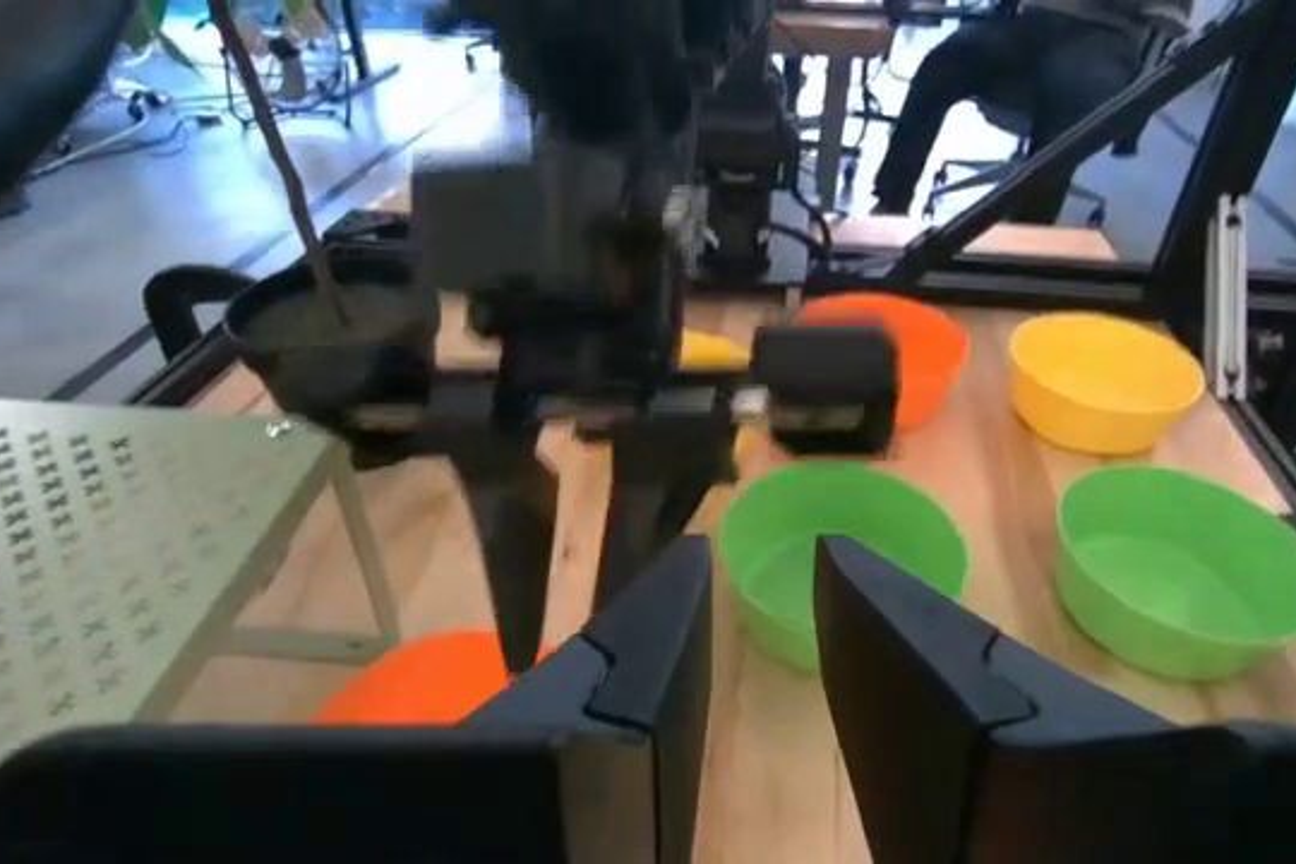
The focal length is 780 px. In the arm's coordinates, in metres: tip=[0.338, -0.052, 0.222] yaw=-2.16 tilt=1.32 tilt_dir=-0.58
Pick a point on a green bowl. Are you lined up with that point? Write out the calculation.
Green bowl: at (1189, 572)
Where the gripper would land if lowered straight down: below the picture
Gap right in the picture: about 0.248 m
Gap up in the picture: about 0.225 m
Picture right, in the arm's axes = (cos(yaw), sin(yaw)) = (cos(-2.16), sin(-2.16)) = (-0.556, -0.831)
Picture up, in the arm's axes = (-sin(yaw), cos(yaw)) = (0.831, -0.556)
Move = gap right * picture right + gap up * picture up = 0.248 * (-0.556, -0.831) + 0.225 * (0.831, -0.556) = (0.049, -0.331) m
New position = tip + move = (0.338, -0.052) + (0.049, -0.331) = (0.387, -0.383) m
Length of the move = sqrt(0.049^2 + (-0.331)^2) = 0.335 m
Lined up (within 0.02 m)? 0.335 >= 0.02, so no
